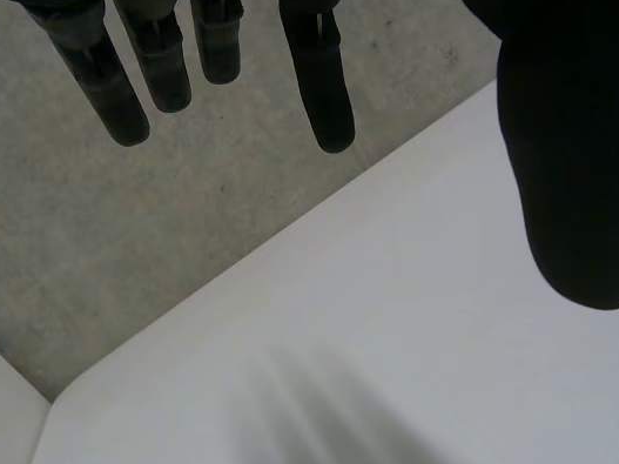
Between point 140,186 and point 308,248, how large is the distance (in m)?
0.242

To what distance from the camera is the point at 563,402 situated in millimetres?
218

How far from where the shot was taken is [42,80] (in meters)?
0.555

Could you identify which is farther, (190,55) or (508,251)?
(190,55)

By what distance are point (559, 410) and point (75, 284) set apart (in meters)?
0.579

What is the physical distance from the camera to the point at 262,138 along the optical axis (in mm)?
658

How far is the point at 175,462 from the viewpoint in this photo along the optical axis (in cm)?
33.5

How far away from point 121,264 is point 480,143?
0.486 metres

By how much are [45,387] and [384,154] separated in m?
0.588

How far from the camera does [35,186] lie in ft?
1.872

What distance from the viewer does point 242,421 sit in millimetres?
335

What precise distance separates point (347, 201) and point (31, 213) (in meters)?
0.405

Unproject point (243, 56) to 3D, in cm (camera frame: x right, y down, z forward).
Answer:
(-8.9, -23.7, 63.1)

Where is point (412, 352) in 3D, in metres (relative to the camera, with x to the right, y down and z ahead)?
(0.068, 0.079, 0.300)

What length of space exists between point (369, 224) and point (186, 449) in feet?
0.969

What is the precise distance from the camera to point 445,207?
1.491ft

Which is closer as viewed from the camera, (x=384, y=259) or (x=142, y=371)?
(x=384, y=259)

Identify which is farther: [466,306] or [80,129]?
[80,129]

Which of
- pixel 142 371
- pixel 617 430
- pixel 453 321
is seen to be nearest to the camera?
pixel 617 430

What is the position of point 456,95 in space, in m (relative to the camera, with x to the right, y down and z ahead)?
(0.239, -0.222, 0.755)

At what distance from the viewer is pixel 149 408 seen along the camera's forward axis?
1.403 feet

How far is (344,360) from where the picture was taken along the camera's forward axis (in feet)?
1.089

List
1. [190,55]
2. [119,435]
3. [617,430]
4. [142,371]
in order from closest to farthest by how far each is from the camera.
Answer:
[617,430], [119,435], [142,371], [190,55]
